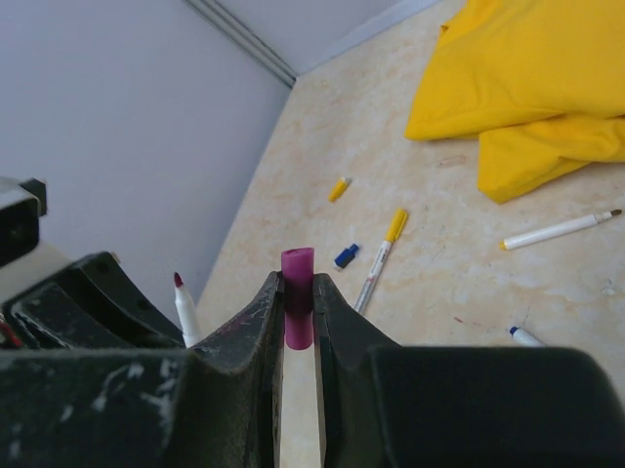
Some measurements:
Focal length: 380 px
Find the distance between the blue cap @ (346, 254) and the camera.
46.9 centimetres.
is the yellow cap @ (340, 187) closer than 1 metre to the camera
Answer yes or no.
Yes.
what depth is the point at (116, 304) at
21.6 centimetres.
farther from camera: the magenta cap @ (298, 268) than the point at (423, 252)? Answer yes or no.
No.
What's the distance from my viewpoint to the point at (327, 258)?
51.1 centimetres.
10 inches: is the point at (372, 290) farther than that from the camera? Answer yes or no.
Yes.
